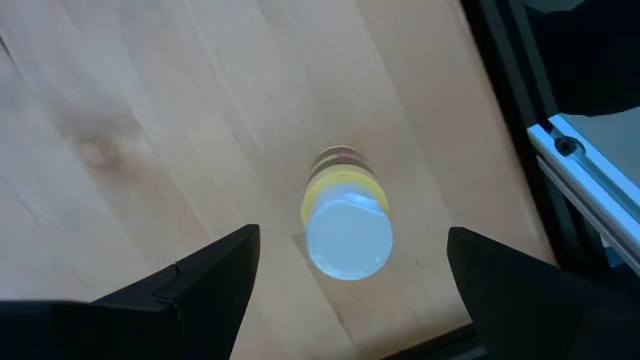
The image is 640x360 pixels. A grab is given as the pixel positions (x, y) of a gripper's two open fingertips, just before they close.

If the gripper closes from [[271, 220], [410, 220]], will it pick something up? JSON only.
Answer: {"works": true}

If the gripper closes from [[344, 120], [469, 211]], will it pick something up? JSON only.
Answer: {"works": false, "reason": "slips"}

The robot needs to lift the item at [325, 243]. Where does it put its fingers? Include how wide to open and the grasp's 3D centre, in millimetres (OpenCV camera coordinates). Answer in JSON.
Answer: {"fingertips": [[273, 215], [410, 193]], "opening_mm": 53, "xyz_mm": [7, 8, 125]}

